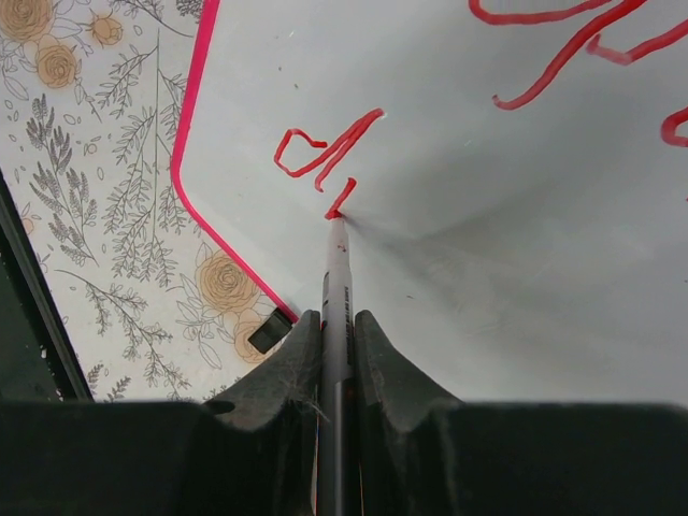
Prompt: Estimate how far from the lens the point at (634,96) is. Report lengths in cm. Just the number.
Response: 10.5

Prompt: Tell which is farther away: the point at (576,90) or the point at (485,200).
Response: point at (485,200)

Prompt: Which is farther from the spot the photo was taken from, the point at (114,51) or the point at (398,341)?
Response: point at (114,51)

